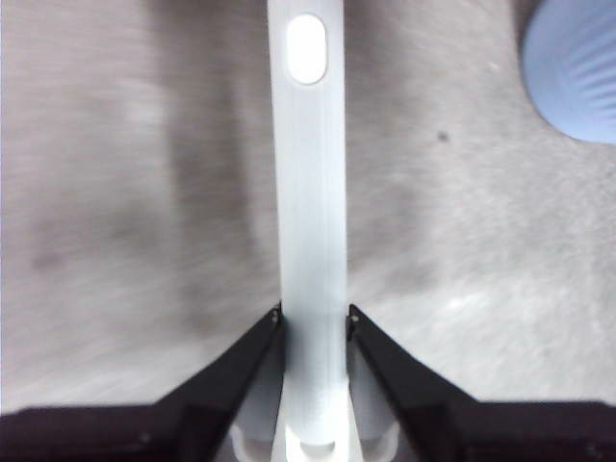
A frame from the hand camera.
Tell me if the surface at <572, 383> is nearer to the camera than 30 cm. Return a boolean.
True

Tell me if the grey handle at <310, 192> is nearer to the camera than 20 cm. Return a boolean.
True

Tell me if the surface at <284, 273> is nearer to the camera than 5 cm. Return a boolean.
False

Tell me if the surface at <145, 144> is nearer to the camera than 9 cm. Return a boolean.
False

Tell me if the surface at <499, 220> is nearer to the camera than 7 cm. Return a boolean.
False

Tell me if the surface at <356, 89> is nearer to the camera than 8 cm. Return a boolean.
False

